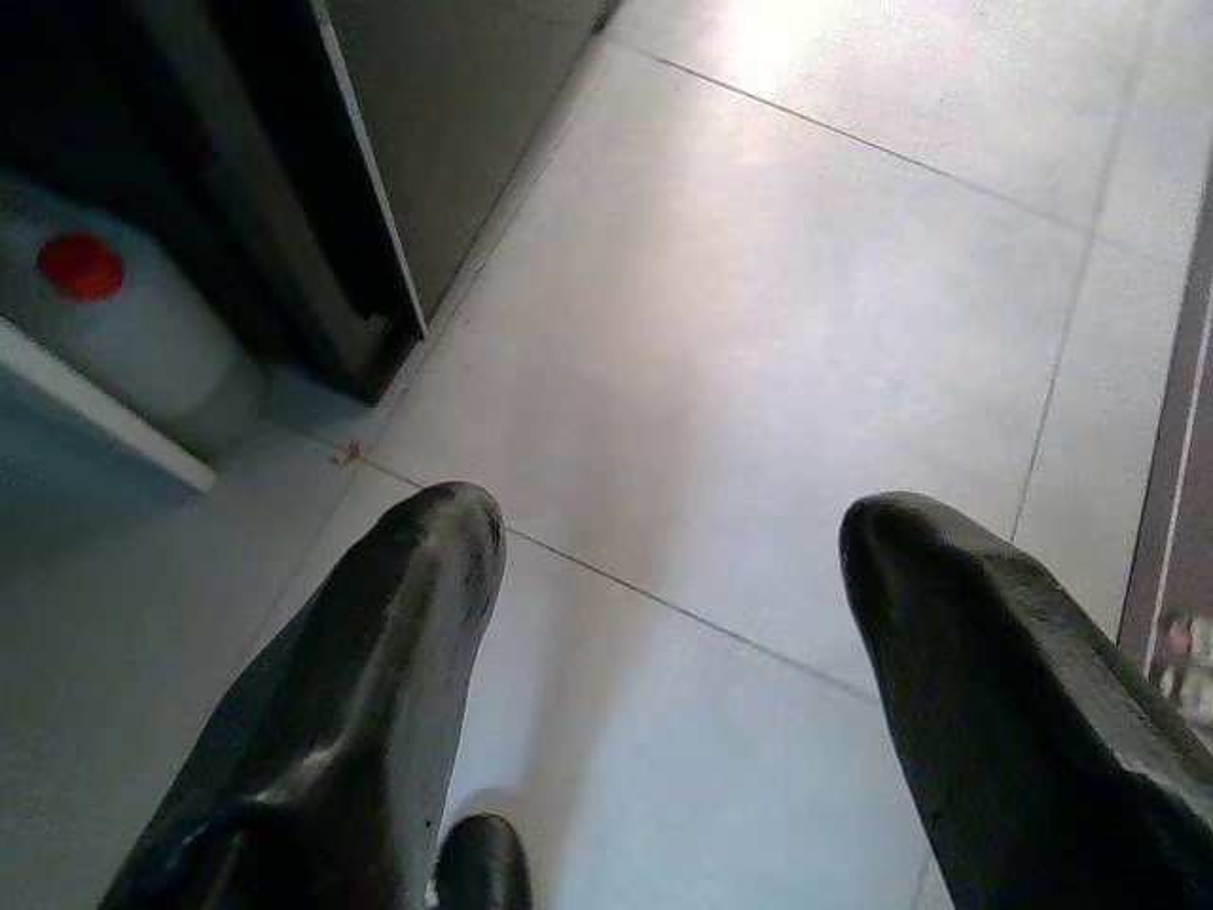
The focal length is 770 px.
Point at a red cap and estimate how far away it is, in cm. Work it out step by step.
Position in the image: (78, 264)
Edge pixels: (58, 290), (102, 245)
Apparent size = √((102 − 58)² + (290 − 245)²) = 63 px
Real size ≈ 3.9 cm
Distance = focal length × real size ÷ apparent size = 770 × 3.9 ÷ 63 = 47.7 cm
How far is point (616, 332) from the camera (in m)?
0.813
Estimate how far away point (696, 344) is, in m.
0.814
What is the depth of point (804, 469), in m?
0.772
